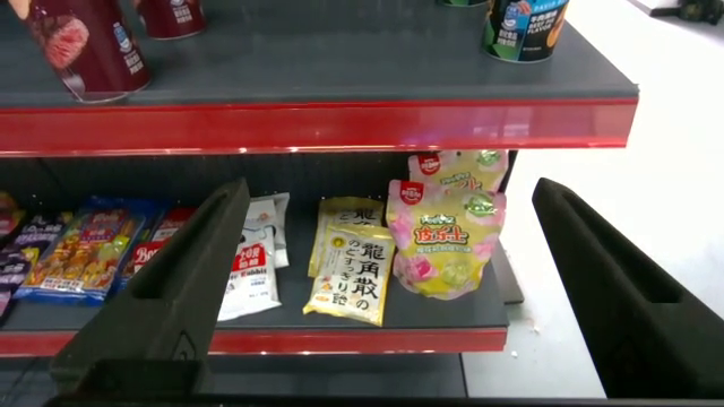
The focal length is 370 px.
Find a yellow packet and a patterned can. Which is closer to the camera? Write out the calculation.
Yellow packet: at (351, 282), depth ≈ 63.8 cm
Patterned can: at (524, 27), depth ≈ 31.2 cm
Depths: 31.2 < 63.8
Closer: patterned can
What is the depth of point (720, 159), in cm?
165.3
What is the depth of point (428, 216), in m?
0.552
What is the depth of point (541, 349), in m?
1.091
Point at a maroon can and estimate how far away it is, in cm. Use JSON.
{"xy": [172, 17], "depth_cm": 39.1}
